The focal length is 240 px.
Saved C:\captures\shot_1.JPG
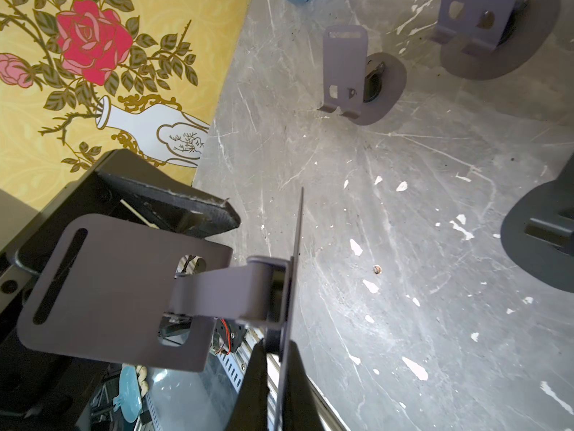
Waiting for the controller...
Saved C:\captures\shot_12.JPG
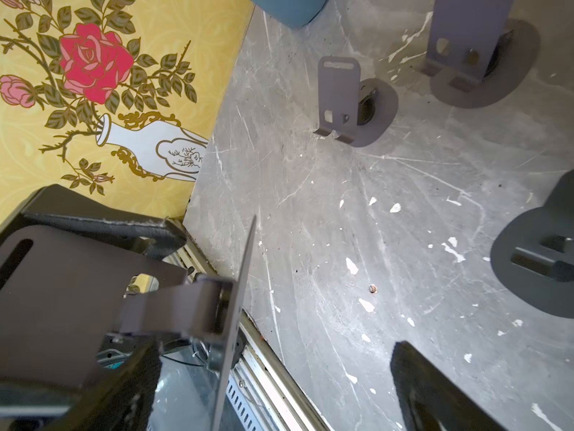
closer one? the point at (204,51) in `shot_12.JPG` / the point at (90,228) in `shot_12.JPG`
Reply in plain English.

Going with the point at (90,228) in `shot_12.JPG`.

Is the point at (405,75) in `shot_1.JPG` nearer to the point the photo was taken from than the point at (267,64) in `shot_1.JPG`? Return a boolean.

true

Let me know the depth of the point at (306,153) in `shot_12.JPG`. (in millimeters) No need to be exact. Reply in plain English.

Close to 397 millimeters.

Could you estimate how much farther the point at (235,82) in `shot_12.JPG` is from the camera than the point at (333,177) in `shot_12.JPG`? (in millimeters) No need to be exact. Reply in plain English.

The point at (235,82) in `shot_12.JPG` is 171 millimeters farther back.

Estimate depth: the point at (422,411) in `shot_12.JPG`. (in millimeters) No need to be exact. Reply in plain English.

It's about 83 millimeters away.

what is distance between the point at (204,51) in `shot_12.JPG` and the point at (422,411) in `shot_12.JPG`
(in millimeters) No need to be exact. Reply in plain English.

That's roughly 666 millimeters.

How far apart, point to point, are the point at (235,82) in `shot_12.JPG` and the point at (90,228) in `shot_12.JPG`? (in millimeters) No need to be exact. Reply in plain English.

My estimate is 513 millimeters.

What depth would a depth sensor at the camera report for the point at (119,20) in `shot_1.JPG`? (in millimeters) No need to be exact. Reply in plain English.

Around 453 millimeters.

